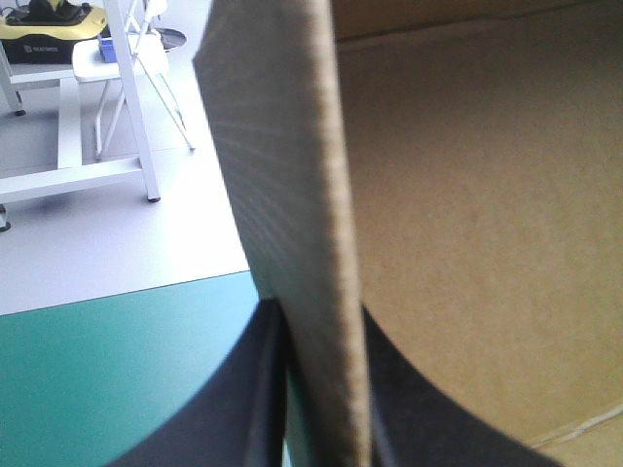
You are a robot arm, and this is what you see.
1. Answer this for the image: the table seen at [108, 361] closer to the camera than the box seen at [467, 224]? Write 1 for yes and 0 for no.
0
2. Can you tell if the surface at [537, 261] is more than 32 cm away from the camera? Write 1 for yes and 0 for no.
0
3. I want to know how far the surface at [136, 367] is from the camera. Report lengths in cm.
About 52.3 cm from the camera.
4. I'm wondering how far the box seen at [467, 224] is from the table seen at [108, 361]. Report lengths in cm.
Around 45.8 cm.
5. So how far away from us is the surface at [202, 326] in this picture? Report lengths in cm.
Depth: 56.5 cm.
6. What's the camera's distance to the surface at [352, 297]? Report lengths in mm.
Looks like 75 mm.
